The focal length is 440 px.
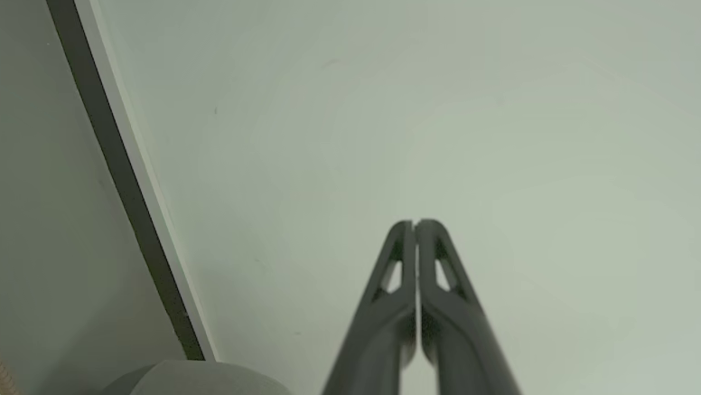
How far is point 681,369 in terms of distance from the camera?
0.831 metres

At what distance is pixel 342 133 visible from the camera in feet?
2.165

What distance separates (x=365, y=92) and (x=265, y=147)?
180 mm

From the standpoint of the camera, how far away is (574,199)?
2.173ft

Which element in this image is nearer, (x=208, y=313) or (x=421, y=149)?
(x=421, y=149)

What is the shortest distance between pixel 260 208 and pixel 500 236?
1.331 ft

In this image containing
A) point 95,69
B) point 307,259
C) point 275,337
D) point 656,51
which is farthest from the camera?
point 275,337

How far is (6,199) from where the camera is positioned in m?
0.584

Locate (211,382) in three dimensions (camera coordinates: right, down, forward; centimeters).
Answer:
(-20.2, 27.4, 67.3)

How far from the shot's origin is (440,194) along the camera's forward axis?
2.274 feet

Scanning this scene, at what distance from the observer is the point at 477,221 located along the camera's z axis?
71.1cm

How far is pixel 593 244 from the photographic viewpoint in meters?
0.701

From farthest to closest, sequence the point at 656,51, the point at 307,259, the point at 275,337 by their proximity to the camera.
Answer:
the point at 275,337 > the point at 307,259 > the point at 656,51

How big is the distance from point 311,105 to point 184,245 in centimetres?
37.0

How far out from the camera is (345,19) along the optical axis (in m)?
0.573

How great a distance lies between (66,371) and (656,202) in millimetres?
931

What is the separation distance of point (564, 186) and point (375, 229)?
1.028ft

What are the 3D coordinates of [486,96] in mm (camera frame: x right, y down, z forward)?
(191, -142, 599)

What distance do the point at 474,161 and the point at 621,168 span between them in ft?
0.740

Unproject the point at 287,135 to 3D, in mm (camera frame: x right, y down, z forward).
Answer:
(-91, -93, 675)

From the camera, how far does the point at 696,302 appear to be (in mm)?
733

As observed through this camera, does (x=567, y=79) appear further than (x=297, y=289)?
No

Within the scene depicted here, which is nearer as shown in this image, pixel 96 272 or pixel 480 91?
pixel 480 91
